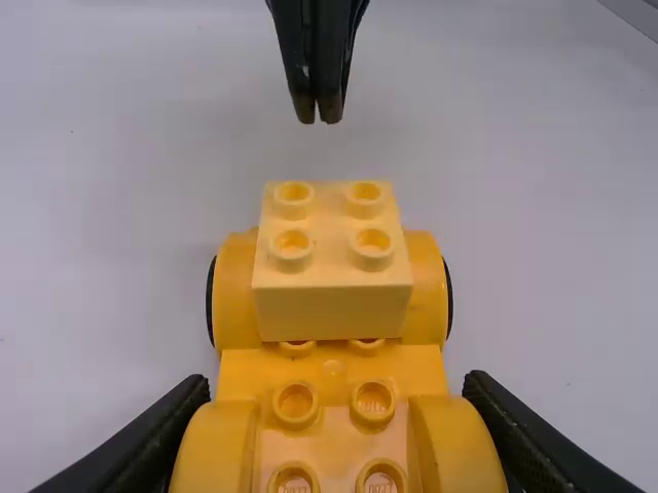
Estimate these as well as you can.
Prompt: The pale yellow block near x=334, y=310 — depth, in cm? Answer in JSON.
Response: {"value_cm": 8.5}

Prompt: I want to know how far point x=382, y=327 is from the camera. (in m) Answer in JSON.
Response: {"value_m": 0.089}

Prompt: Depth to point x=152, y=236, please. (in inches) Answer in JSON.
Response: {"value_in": 5.7}

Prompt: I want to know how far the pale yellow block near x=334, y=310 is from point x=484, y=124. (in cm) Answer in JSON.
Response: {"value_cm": 16.1}

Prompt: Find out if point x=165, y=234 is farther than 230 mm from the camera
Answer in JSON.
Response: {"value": false}

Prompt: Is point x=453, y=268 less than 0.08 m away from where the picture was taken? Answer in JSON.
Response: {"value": false}

